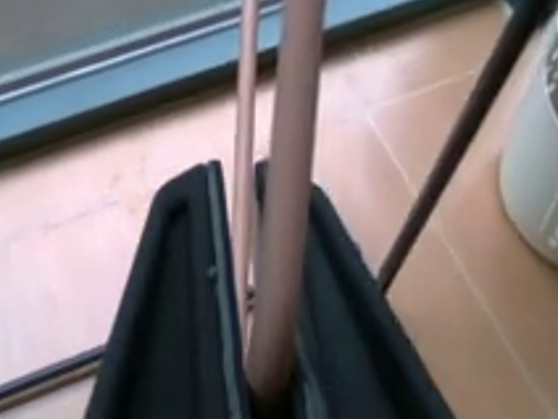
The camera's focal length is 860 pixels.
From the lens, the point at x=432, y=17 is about 151cm away.
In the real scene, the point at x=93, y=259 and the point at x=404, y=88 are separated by 58cm, point to point.
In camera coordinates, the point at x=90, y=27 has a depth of 127cm.
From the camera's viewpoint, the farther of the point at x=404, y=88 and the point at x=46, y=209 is the point at x=404, y=88.
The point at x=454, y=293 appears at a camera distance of 127cm.
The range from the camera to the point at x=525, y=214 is 127cm.
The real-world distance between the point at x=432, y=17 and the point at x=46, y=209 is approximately 74cm.
